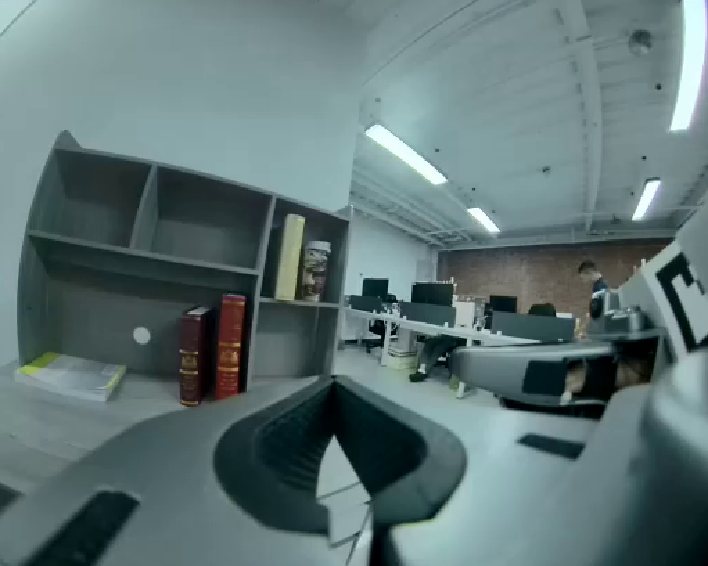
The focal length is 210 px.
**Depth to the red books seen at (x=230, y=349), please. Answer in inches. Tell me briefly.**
The camera is separated from the red books seen at (x=230, y=349) by 16.1 inches.

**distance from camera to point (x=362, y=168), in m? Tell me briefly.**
In camera coordinates, point (x=362, y=168) has a depth of 2.669 metres.

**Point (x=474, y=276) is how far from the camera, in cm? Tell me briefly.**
Point (x=474, y=276) has a depth from the camera of 452.4 centimetres.

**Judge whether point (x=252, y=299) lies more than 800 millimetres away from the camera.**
no

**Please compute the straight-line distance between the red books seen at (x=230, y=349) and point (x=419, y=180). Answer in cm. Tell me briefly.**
Going straight from the red books seen at (x=230, y=349) to point (x=419, y=180) covers 317.3 centimetres.

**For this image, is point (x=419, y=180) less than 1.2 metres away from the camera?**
no

